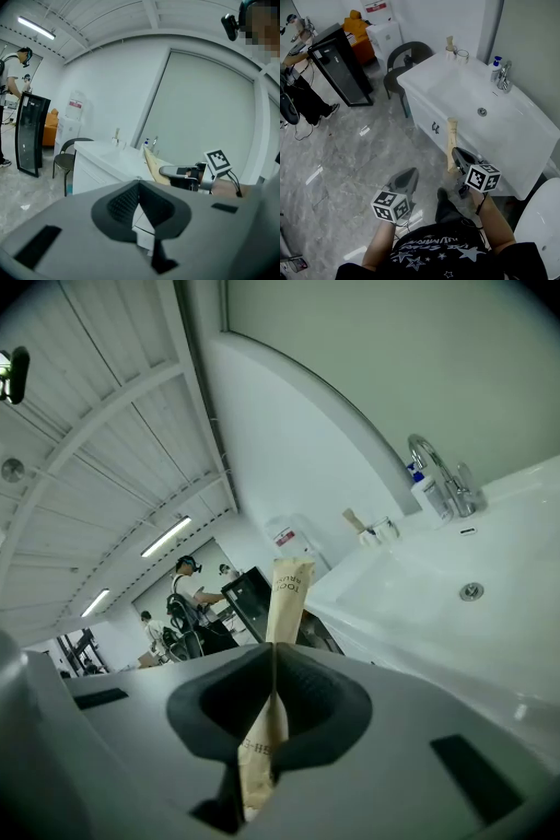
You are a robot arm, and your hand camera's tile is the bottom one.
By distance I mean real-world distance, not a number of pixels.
The vector from the point at 369,513 to the point at 305,504 has a length of 0.6 metres.
In camera coordinates, the point at 156,507 has a depth of 2.4 metres.
Of the point at 369,513 and the point at 190,489, the more distant from the viewpoint is the point at 190,489.
In this image, the depth of the point at 257,442 is roughly 1.2 metres.
The actual distance between the point at 402,441 and the point at 217,533 is close to 4.1 metres.
